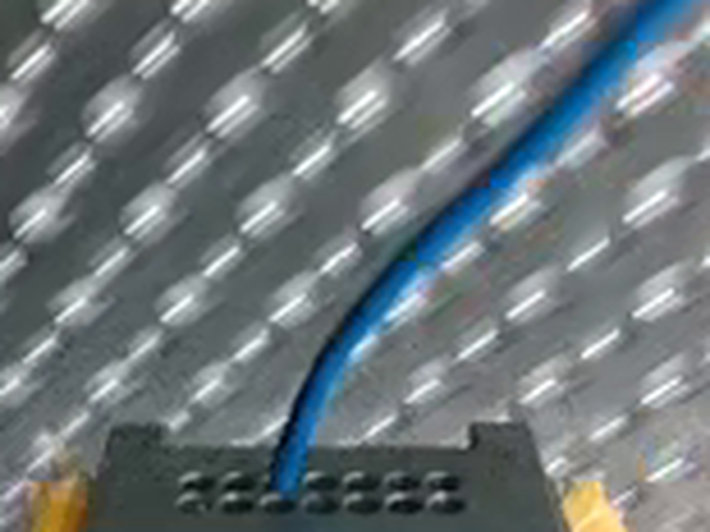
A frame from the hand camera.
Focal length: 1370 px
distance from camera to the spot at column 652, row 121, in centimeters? Estimated at 20.1 cm.
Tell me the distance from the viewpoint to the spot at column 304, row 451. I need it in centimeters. The spot at column 304, row 451 sits about 12.4 cm away.
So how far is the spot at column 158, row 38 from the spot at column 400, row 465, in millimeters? Roughly 99 mm in a straight line.
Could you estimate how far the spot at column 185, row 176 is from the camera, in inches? The spot at column 185, row 176 sits about 8.6 in away.
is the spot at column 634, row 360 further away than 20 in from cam No.
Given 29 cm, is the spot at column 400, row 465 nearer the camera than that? Yes.
